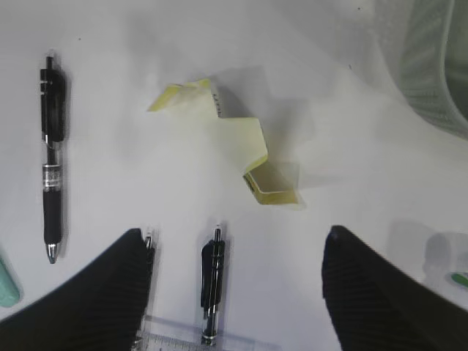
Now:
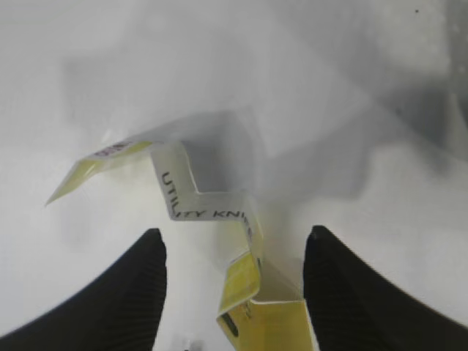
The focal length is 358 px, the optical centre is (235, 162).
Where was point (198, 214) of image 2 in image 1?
[232, 116]
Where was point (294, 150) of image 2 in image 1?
[288, 92]
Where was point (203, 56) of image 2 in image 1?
[233, 34]
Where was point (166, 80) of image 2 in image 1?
[210, 49]
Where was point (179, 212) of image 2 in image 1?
[222, 116]
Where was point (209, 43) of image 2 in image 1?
[237, 26]
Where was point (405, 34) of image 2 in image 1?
[352, 21]
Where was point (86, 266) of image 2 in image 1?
[152, 170]
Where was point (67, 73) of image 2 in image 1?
[149, 45]
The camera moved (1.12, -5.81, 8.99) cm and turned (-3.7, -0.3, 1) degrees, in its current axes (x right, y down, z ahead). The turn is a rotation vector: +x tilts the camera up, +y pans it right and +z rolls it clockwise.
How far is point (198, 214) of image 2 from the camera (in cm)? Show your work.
In image 1: (232, 116)
Lens distortion: small
Without the rotation = (232, 116) rotated by (3.7, 0.3, -1) degrees = (233, 92)
Parallax in y = 92 - 214 = -122 px
Pixels from centre = 92 - 162 = -70 px
Depth = (focal length · move down - pixels from centre · move ahead) / parallax = (358 · (-5.81) - (-70) · 8.99) / (-122) = (-2079.98 - (-629.3)) / (-122) = -1450.68 / (-122) = 11.9 cm
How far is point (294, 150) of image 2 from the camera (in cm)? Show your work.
In image 1: (288, 92)
Lens distortion: small
Without the rotation = (288, 92) rotated by (3.7, 0.3, -1) degrees = (289, 67)
Parallax in y = 67 - 150 = -83 px
Pixels from centre = 67 - 162 = -95 px
Depth = (focal length · move down - pixels from centre · move ahead) / parallax = (358 · (-5.81) - (-95) · 8.99) / (-83) = (-2079.98 - (-854.05)) / (-83) = -1225.93 / (-83) = 14.8 cm
